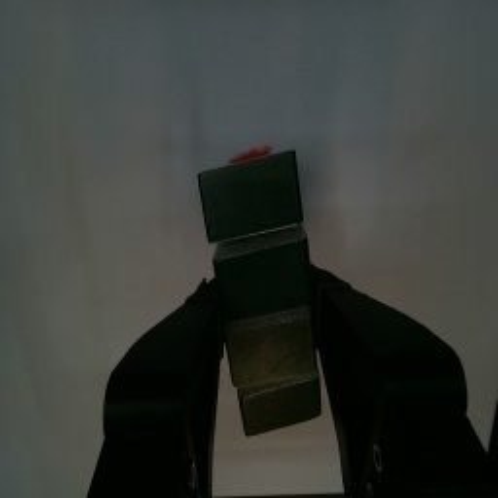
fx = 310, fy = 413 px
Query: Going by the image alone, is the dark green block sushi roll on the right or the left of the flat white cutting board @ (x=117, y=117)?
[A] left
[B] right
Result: B
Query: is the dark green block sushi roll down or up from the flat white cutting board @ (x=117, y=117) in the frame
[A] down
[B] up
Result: A
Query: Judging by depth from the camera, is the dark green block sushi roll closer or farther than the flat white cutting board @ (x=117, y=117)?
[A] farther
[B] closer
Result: B
